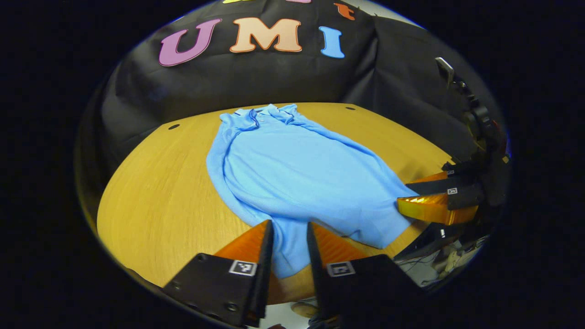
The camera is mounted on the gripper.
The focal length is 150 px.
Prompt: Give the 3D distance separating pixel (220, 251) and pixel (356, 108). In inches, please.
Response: Pixel (220, 251) and pixel (356, 108) are 31.3 inches apart.

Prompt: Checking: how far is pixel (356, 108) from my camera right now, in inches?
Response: Looking through the camera, pixel (356, 108) is about 25.4 inches away.

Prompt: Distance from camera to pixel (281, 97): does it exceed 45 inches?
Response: No.

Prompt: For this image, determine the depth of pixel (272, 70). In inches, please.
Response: Relative to the camera, pixel (272, 70) sits at a depth of 20.4 inches.

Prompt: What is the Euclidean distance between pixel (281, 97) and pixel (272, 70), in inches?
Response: Going straight from pixel (281, 97) to pixel (272, 70) covers 6.4 inches.

